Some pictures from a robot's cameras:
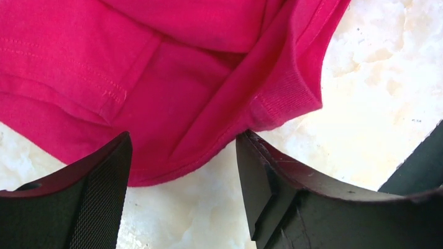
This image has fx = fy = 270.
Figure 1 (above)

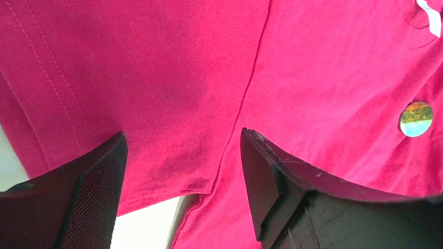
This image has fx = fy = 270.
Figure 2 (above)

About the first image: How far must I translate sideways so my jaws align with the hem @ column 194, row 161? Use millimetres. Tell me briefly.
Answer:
4 mm right, roughly.
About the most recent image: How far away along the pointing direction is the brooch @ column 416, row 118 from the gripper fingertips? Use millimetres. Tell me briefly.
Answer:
The brooch @ column 416, row 118: 103 mm.
